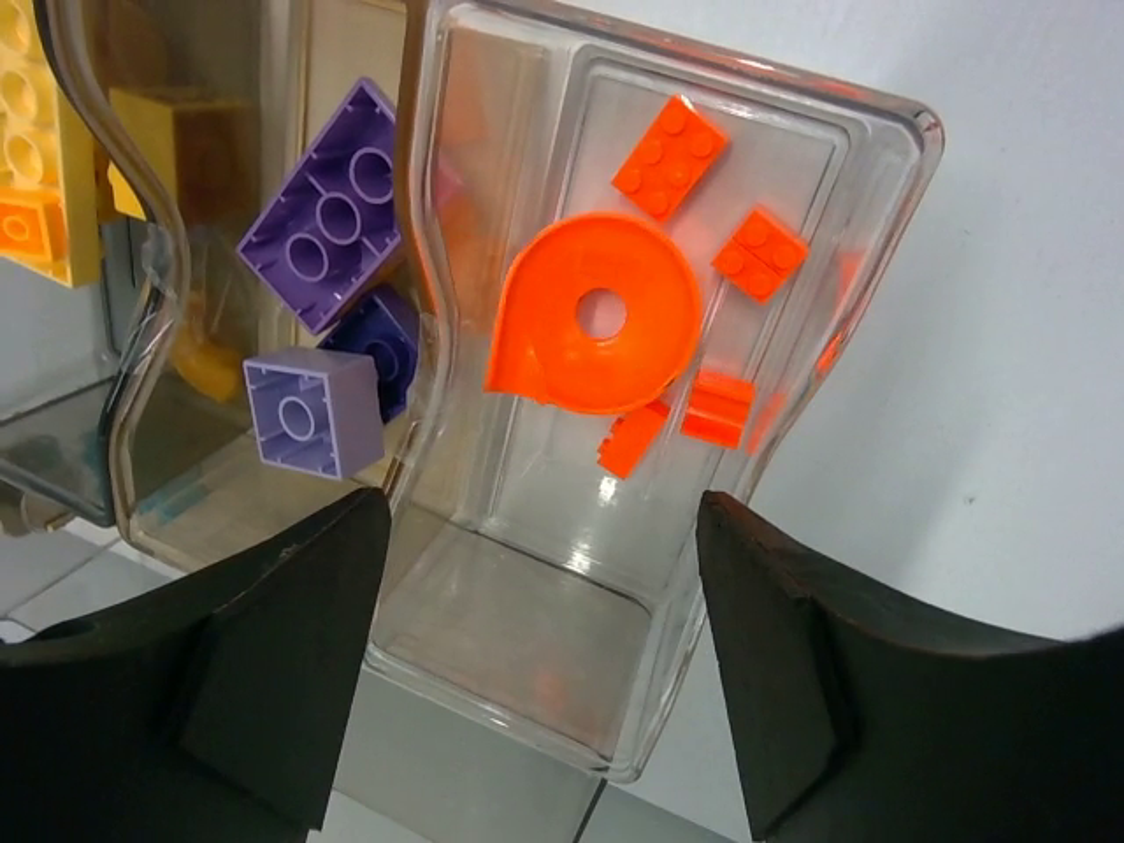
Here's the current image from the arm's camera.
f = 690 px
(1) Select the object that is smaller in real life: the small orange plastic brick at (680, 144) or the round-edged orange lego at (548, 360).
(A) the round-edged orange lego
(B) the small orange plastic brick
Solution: (B) the small orange plastic brick
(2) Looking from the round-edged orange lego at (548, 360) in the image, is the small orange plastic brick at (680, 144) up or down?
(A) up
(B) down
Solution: (A) up
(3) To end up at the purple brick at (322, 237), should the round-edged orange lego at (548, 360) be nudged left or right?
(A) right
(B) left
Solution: (B) left
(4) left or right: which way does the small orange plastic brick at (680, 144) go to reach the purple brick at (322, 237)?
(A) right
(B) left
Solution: (B) left
